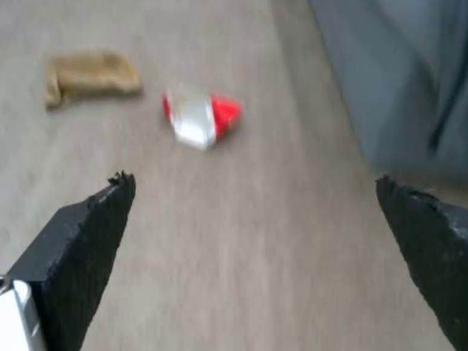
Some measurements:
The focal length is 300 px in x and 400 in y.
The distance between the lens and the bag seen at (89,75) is 57 cm.
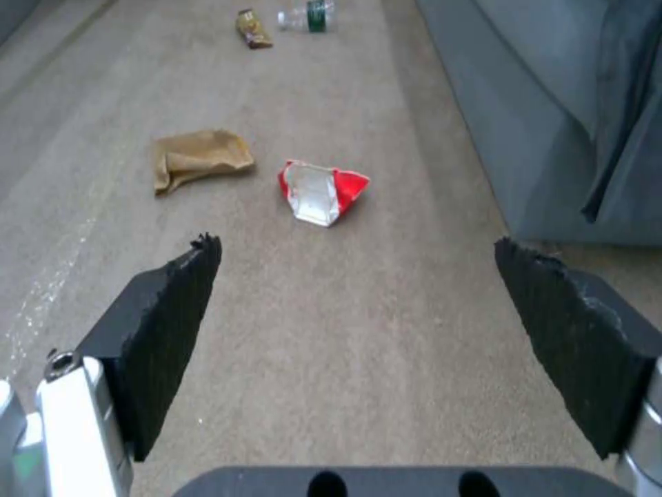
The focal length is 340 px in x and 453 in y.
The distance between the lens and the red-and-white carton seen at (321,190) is 55 cm.
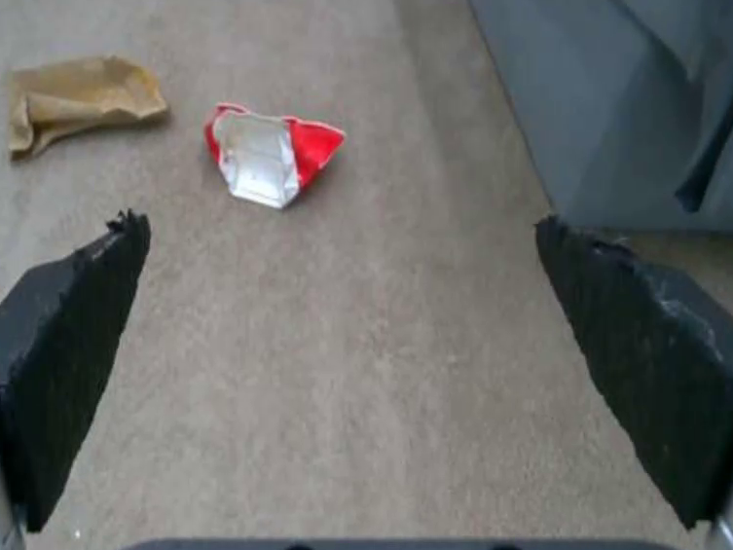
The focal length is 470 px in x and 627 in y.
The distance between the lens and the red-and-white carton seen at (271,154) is 50 cm.
